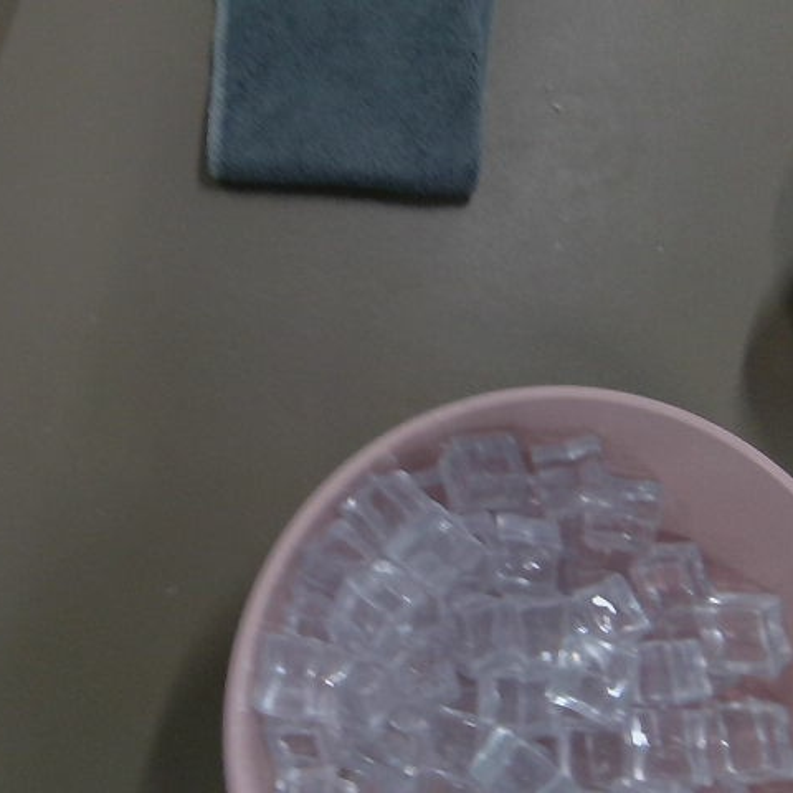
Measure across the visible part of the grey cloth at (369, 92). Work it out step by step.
True size ~ 12.1 cm
Edges: (212, 81), (479, 100)
Apparent size = sqrt((479 - 212)**2 + (100 - 81)**2) = 268 px
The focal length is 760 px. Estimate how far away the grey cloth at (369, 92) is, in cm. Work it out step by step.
Distance from the camera = focal length * true size / apparent size = 760 * 12.1 / 268 = 34.3 cm
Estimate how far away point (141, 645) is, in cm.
31.8
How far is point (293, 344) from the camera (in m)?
0.338
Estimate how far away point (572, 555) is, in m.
0.274
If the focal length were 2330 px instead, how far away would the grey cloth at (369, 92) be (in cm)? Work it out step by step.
Distance from the camera = focal length * true size / apparent size = 2330 * 12.1 / 268 = 105.2 cm
